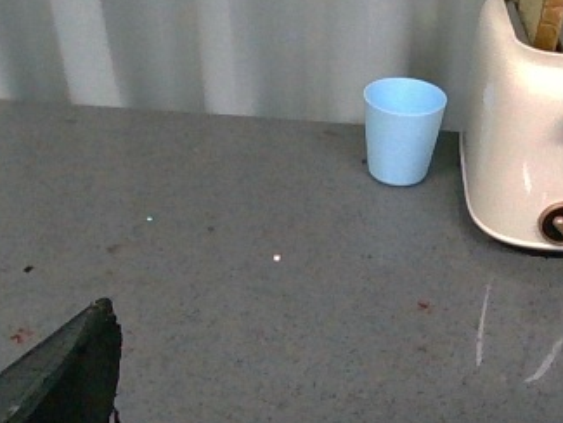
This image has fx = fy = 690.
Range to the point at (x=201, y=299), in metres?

Roughly 0.527 m

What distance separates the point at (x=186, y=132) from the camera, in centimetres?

Roughly 75.9 cm

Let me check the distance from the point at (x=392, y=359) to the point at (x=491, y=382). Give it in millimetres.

Roughly 66 mm

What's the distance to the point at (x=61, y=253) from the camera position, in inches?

Roughly 22.9 in

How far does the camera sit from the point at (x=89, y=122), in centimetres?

Roughly 78.8 cm

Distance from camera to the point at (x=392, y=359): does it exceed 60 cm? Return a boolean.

False

